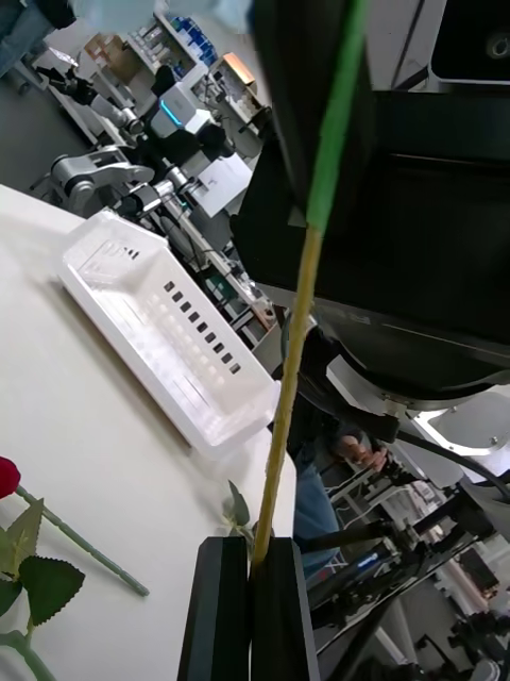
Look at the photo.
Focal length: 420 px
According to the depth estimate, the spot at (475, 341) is 102 mm from the camera.
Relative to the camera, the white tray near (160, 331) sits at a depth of 774 mm.
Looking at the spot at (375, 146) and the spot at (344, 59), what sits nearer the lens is the spot at (344, 59).
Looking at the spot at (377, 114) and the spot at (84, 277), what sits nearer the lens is the spot at (377, 114).
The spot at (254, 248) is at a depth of 121 mm.
